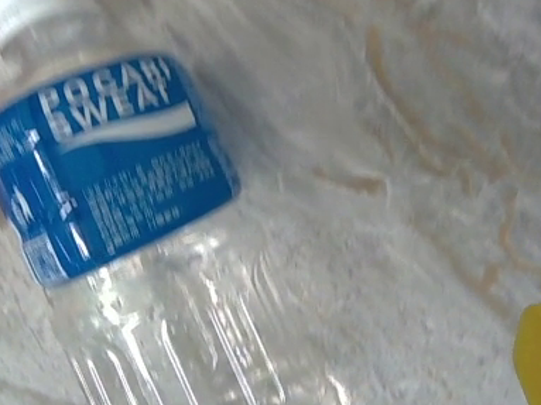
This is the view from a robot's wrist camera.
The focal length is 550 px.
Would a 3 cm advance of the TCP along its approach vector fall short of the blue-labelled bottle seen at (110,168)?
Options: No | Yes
Yes
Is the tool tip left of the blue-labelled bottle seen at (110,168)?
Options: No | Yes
No
